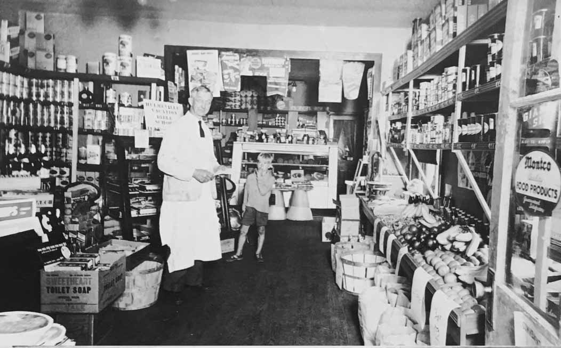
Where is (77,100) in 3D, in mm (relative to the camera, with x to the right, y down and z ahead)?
(-2964, -1067, 5543)

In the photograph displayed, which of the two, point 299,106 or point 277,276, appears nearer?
point 277,276

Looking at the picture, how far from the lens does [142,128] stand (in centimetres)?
546

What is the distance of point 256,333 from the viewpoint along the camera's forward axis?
296 cm

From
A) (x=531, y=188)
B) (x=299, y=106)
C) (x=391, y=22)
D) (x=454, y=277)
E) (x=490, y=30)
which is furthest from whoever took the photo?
(x=299, y=106)

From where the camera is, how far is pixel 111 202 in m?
5.20

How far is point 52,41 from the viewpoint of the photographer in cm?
560

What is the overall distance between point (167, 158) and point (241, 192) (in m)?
4.37

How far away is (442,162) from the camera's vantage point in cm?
450

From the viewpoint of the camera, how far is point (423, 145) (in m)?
3.97

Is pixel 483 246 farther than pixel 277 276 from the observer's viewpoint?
No

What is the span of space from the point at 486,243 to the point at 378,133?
366cm

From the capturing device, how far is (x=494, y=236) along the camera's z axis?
1596mm

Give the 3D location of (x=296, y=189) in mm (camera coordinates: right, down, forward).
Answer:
(330, 325, 7969)

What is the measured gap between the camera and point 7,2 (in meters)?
5.38

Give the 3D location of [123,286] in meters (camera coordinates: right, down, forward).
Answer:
(-1.27, 0.91, 3.07)

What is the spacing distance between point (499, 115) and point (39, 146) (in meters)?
5.97

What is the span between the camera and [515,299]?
4.70 ft

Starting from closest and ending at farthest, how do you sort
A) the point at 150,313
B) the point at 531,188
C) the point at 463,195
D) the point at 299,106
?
the point at 531,188, the point at 150,313, the point at 463,195, the point at 299,106

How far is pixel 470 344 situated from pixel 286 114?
9.29 metres

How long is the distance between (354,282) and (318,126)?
7576mm

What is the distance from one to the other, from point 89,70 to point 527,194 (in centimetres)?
605

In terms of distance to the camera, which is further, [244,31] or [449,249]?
[244,31]
